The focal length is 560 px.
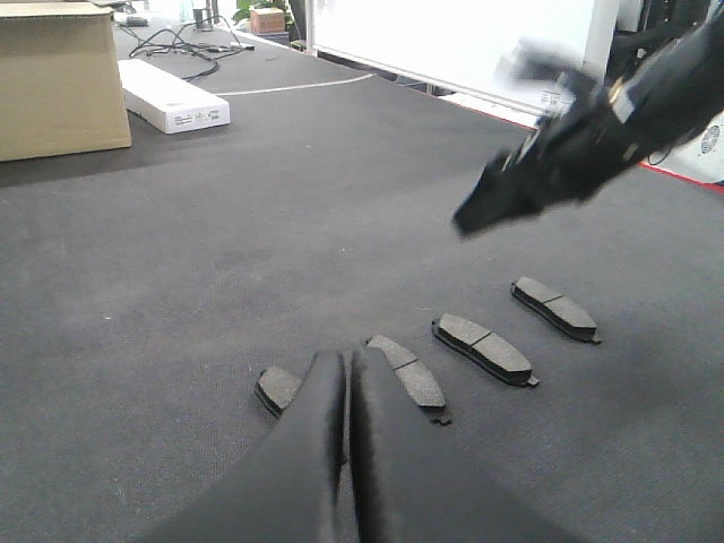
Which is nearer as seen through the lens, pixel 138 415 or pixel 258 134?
pixel 138 415

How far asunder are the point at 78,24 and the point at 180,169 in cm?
27.6

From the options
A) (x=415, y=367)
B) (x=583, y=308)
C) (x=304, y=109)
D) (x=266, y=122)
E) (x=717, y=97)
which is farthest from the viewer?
(x=304, y=109)

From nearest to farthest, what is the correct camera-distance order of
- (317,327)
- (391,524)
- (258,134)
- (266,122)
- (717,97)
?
1. (391,524)
2. (717,97)
3. (317,327)
4. (258,134)
5. (266,122)

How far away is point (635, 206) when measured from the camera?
832 millimetres

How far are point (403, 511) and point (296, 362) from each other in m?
0.45

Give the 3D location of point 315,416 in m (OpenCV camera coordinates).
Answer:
(-0.006, 0.029, 0.095)

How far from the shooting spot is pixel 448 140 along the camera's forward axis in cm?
111.0

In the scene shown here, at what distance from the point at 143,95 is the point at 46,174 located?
14.05 inches

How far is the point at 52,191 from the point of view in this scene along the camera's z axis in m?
0.85

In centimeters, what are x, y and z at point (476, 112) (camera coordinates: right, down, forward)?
(29.8, -31.5, 130.0)

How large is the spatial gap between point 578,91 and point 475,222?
0.396 ft

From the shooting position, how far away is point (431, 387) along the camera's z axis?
0.46 meters

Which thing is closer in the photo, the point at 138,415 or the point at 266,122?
the point at 138,415

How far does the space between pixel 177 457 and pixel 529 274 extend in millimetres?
432

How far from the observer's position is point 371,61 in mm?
1718

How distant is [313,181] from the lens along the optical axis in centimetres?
90.5

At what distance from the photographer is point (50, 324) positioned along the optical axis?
1.814 feet

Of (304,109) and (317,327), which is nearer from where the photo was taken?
(317,327)

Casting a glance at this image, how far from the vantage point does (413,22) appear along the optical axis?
1.51 m

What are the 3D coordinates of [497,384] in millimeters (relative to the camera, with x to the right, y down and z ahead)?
(129, 118, 487)

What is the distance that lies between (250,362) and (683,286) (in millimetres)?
488

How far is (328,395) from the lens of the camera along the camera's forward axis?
0.10 m
